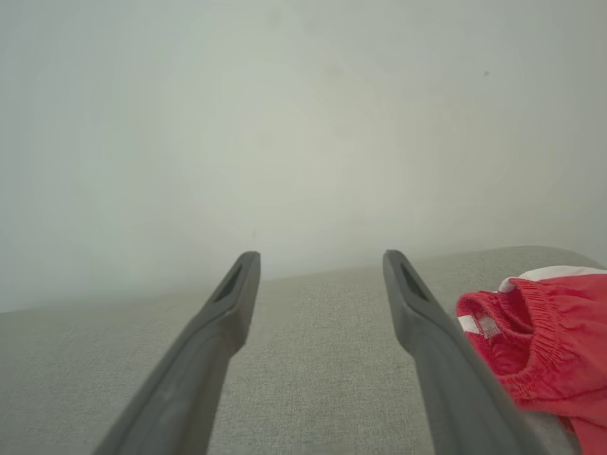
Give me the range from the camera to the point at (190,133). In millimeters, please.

477 mm

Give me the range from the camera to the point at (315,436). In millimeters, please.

195 mm

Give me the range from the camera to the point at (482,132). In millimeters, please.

426 mm

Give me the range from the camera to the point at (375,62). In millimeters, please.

410 mm

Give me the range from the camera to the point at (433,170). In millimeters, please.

456 mm

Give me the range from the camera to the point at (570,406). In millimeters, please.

158 mm

